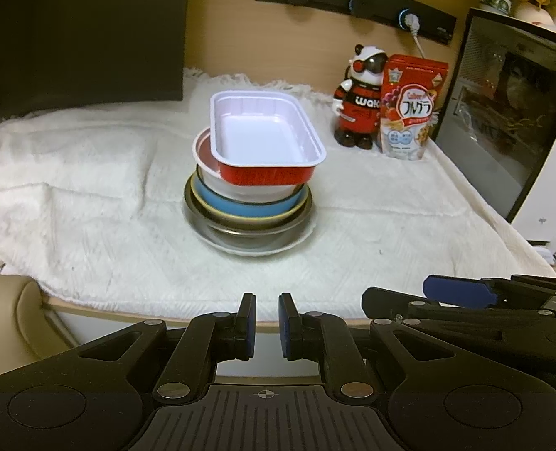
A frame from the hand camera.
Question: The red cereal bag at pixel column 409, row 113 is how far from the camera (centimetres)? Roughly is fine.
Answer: about 64 cm

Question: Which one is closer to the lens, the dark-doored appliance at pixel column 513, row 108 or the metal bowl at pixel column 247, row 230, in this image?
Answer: the metal bowl

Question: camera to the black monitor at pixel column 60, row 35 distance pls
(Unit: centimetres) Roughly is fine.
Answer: about 44 cm

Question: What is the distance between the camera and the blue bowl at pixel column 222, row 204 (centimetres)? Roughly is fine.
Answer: about 36 cm

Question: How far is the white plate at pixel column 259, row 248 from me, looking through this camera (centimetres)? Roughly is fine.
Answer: about 40 cm

